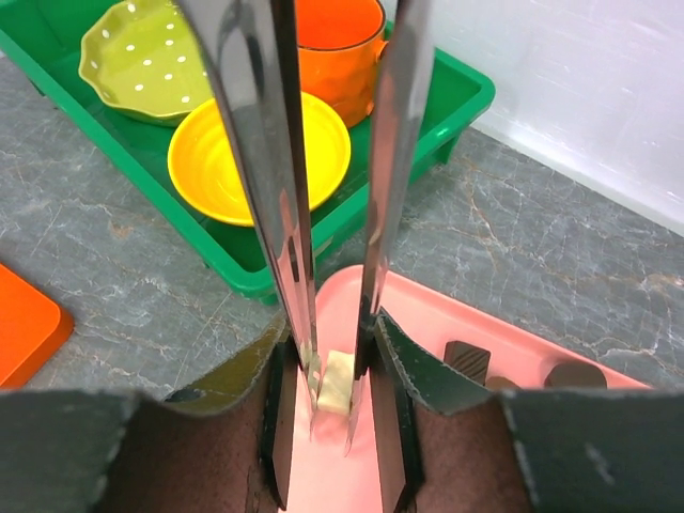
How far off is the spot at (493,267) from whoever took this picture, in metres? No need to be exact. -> Somewhere near 0.31m.
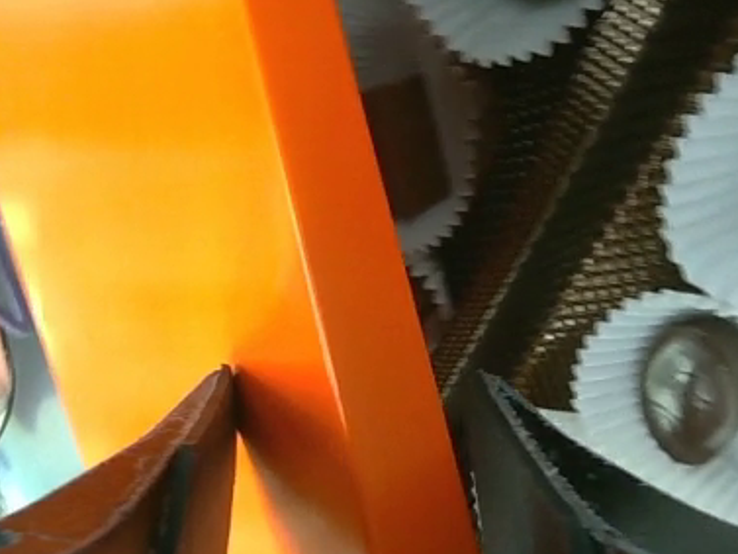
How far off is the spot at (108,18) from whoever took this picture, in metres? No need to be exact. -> Somewhere near 0.15m.
